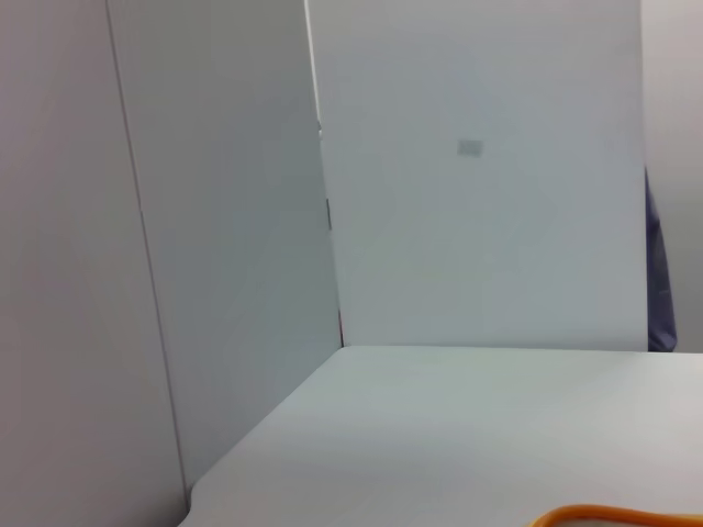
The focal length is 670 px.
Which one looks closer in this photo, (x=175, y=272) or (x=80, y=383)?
(x=80, y=383)

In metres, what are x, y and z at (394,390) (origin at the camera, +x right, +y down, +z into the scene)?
(0.061, 0.150, 0.808)

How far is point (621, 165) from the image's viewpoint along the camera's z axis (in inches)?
32.84

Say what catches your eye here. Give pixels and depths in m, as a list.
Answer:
- wall panels (472, 165): 0.890 m
- bare table (461, 429): 0.688 m

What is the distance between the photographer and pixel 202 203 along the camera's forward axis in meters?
0.66

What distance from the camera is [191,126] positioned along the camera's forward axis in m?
0.65

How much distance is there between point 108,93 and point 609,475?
522 mm

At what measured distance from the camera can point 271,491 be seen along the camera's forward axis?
606 mm

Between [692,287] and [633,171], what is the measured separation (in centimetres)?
87.3

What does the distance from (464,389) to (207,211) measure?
14.32 inches

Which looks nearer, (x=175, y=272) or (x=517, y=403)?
(x=175, y=272)

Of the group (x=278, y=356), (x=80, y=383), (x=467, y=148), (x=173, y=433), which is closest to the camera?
(x=80, y=383)

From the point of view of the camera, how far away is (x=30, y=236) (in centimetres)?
45.6

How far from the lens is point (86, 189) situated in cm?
50.8

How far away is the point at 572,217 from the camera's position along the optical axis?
863mm

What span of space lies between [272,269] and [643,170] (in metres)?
0.47

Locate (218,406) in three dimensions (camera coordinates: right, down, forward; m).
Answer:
(-0.126, 0.140, 0.668)

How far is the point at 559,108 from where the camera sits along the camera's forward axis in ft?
2.77
